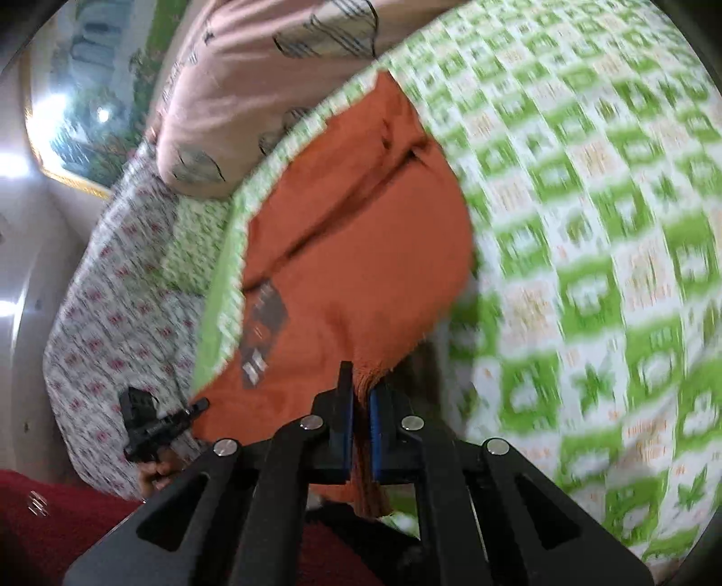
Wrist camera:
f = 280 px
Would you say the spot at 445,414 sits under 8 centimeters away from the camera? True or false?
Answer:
false
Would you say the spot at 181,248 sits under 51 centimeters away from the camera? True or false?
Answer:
false
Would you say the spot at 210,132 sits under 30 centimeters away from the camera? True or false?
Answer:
false
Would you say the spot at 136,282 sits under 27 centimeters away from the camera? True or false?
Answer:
false
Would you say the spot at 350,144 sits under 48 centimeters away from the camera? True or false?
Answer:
true
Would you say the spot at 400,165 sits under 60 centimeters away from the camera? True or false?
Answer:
true
